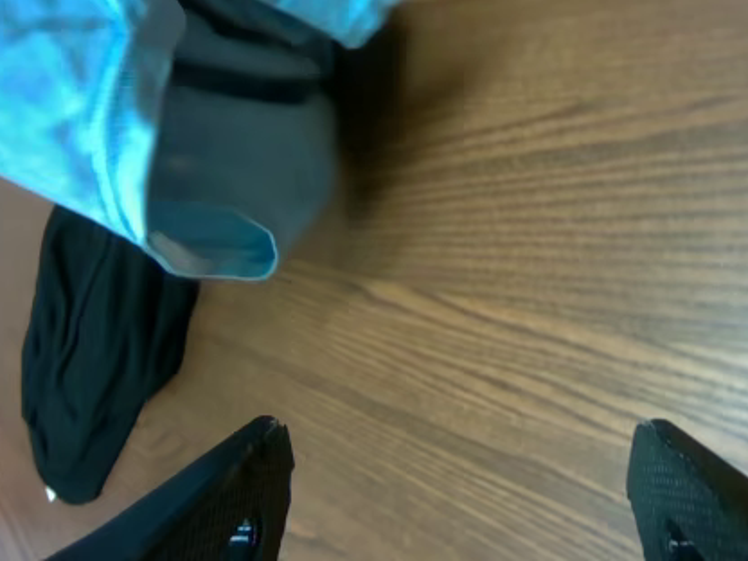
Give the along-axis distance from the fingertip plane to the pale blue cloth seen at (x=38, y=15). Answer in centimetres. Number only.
16.7
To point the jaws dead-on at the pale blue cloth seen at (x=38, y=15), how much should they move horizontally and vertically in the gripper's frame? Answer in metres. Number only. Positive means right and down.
(-0.165, -0.056)
